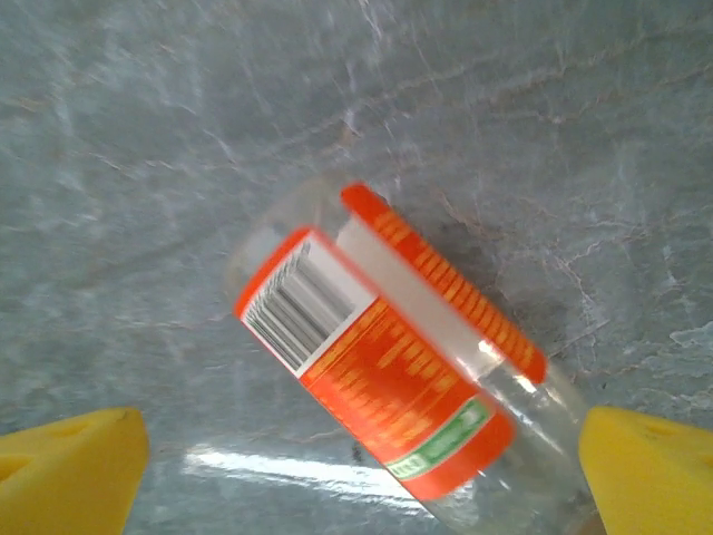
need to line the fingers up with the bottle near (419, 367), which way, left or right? right
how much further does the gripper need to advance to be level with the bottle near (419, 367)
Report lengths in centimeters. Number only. 2.2
